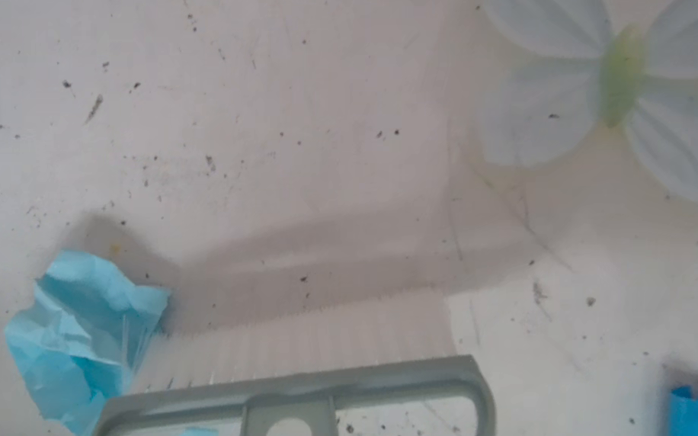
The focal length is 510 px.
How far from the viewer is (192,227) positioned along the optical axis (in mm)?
185

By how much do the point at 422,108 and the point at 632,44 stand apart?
72mm

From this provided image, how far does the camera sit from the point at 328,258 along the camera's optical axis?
0.605 ft

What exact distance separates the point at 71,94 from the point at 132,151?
0.105 ft

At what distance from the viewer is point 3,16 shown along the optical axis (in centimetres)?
19.4

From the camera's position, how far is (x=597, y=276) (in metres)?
0.185

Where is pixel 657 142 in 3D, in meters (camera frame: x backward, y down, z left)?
(-0.190, -0.022, -0.102)

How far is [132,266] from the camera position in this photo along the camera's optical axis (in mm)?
183

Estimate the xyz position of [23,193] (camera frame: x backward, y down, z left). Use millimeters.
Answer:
(-186, -8, 126)

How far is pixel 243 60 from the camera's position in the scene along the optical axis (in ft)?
0.631

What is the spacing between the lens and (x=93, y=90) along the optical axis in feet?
0.625

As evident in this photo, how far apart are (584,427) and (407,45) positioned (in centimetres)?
13.8

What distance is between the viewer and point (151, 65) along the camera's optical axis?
192 mm

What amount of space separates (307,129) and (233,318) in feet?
0.227

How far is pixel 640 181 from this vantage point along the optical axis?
0.189 meters

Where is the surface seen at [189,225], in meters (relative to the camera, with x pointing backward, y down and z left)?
(-0.185, 0.003, 0.060)

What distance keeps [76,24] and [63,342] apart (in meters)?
0.113
